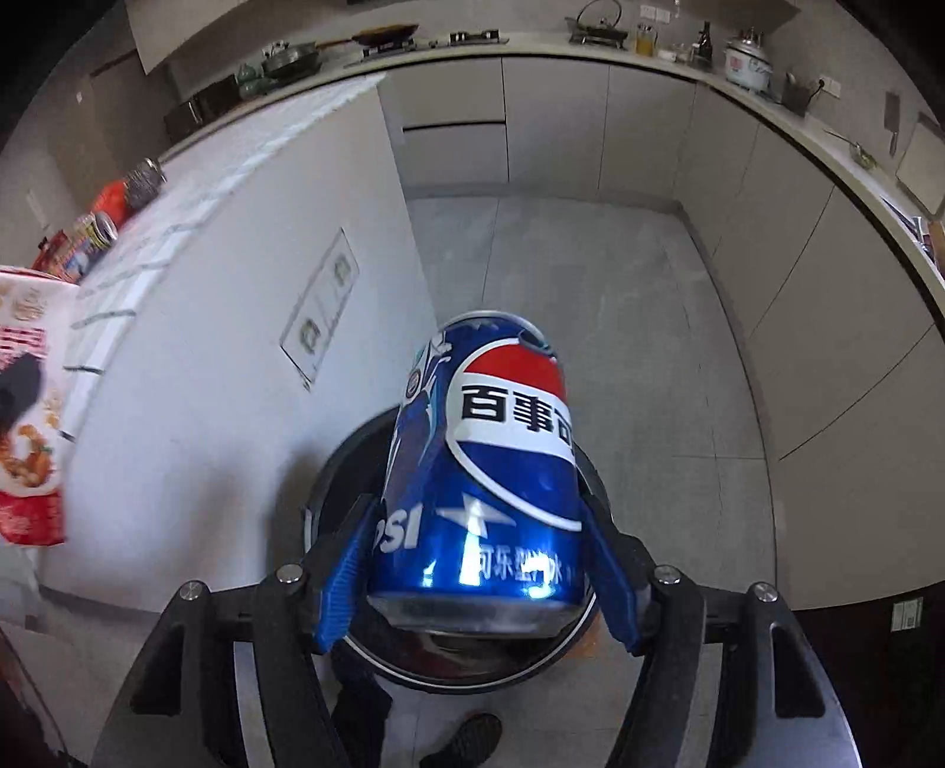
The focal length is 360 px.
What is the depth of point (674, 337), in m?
1.098
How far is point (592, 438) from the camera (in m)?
0.964
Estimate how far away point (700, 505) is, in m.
0.837
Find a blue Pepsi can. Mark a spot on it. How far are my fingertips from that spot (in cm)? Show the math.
Where the fingertips would meet: at (478, 507), depth ≈ 12.9 cm
Blue Pepsi can: at (477, 545), depth ≈ 8.5 cm
Ahead = object depth - fingertip depth = 8.5 - 12.9 = -4.4 cm
Right of the fingertips ≈ -0.1 cm
Down from the fingertips ≈ -0.2 cm
Straight-line distance = sqrt(ahead^2 + right^2 + down^2) = sqrt((-4.4)^2 + (-0.1)^2 + (-0.2)^2) = 4.4 cm
